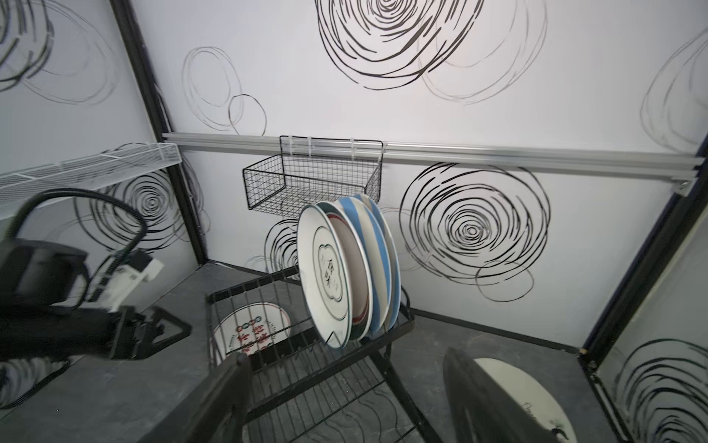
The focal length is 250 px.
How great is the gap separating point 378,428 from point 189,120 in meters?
0.864

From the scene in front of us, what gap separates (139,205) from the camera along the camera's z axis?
733 mm

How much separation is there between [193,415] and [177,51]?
85.0 centimetres

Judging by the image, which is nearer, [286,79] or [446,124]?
[446,124]

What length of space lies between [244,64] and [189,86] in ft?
0.662

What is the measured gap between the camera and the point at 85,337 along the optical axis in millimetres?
321

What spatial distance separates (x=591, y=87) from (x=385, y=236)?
440 millimetres

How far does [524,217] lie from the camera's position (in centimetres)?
53.7

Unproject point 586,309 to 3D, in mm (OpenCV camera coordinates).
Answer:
(550, 191, 565)

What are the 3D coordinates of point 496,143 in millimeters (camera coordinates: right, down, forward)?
(302, -144, 494)

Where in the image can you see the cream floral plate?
[513, 387]

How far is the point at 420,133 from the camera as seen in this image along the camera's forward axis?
53.4 cm

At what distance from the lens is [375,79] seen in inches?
20.52

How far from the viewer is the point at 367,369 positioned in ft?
1.739

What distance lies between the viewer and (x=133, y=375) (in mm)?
548

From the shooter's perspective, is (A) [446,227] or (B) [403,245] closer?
(A) [446,227]

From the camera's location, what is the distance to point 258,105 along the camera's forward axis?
64.0 centimetres

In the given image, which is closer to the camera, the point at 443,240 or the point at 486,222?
the point at 486,222
